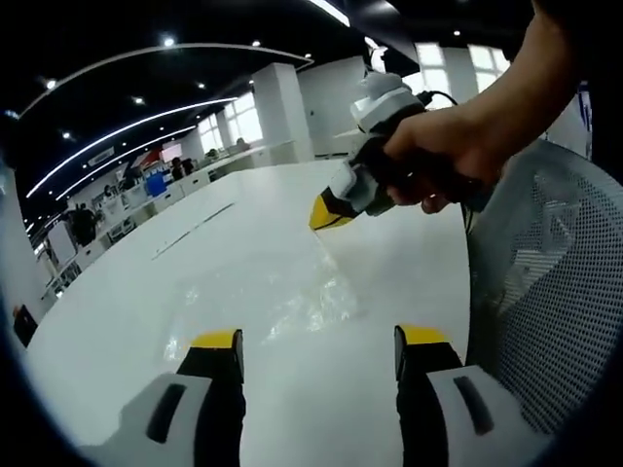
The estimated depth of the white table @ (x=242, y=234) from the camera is 38.1 cm.
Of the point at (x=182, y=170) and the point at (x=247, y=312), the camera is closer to the point at (x=247, y=312).
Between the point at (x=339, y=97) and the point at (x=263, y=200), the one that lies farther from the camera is the point at (x=339, y=97).
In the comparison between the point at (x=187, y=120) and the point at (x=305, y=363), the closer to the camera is the point at (x=305, y=363).
